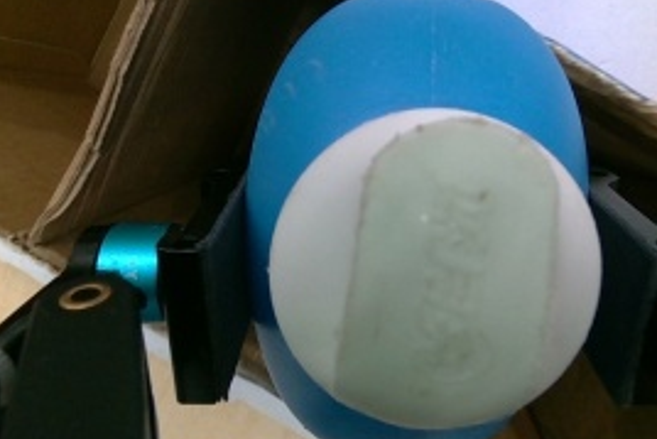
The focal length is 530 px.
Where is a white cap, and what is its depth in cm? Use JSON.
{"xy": [437, 251], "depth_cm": 6.3}
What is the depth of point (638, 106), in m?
0.101
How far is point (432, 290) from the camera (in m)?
0.064
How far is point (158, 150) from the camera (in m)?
0.159
